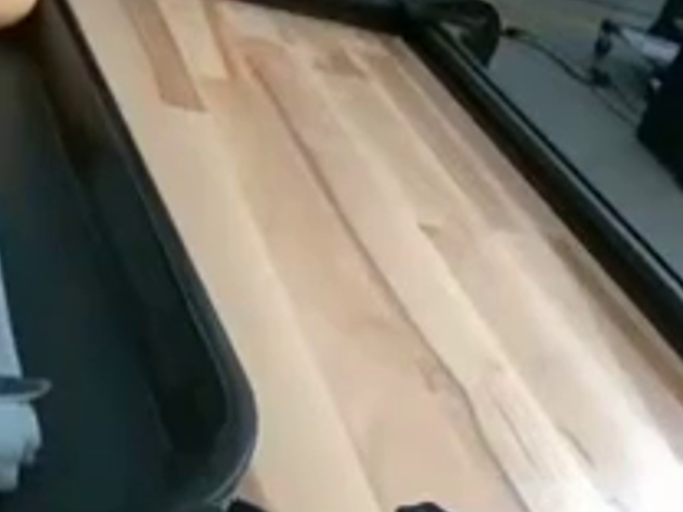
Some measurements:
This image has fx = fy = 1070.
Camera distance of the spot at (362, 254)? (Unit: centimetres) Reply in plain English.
The spot at (362, 254) sits about 46.1 cm away.
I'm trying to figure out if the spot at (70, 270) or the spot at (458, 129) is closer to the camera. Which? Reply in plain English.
It's the spot at (70, 270).
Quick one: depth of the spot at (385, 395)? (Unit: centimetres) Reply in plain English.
I'd say 37.5 cm.
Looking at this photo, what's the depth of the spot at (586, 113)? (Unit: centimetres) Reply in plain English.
368.6 cm, roughly.
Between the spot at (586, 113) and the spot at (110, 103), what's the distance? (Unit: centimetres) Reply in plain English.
The distance is about 338.6 cm.
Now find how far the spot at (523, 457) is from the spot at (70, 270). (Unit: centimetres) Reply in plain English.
Around 17.0 cm.
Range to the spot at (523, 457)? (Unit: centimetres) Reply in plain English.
I'd say 37.0 cm.
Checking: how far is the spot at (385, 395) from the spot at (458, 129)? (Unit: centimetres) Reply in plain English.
Around 28.7 cm.
